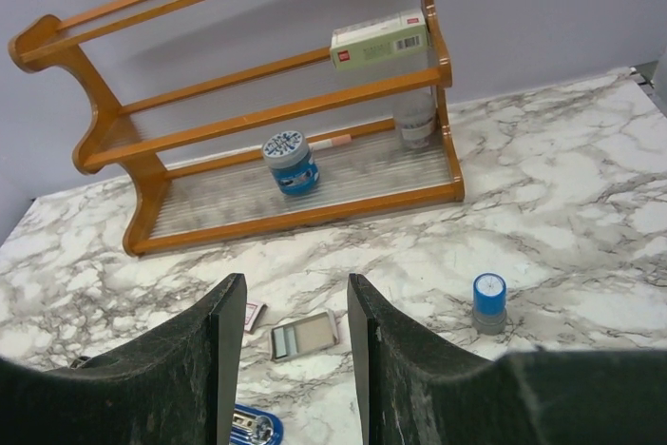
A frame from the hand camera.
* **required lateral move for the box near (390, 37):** Right
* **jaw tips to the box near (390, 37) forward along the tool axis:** 39.3cm
